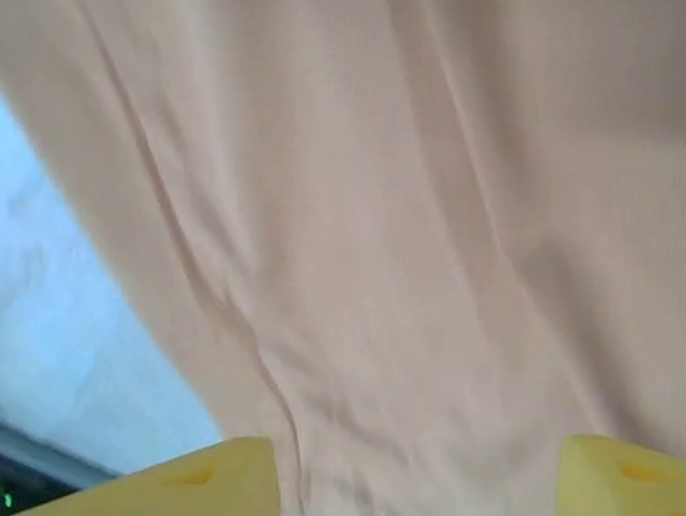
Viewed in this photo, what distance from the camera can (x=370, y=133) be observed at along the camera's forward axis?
5.90 inches

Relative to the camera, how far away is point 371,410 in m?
0.22

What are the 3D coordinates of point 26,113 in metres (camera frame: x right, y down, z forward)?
(-0.094, -0.043, 0.217)

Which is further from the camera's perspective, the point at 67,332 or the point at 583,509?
the point at 67,332

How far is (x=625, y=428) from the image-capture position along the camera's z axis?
164 mm

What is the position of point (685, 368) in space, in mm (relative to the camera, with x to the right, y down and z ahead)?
(71, 23, 144)

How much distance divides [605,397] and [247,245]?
0.10 meters

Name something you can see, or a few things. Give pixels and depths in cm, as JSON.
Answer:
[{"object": "shirt", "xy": [411, 95], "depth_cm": 13.8}]

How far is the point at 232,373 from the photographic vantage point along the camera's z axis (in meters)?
0.25

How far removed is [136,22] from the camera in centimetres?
16.7

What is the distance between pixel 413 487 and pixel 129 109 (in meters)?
0.14

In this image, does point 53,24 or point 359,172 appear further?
point 53,24

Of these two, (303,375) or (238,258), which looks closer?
(238,258)

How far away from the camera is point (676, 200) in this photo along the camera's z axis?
12.2 cm

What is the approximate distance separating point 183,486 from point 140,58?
12.4 cm

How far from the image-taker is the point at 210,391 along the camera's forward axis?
267 millimetres

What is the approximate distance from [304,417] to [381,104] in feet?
0.43

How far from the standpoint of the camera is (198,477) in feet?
0.27
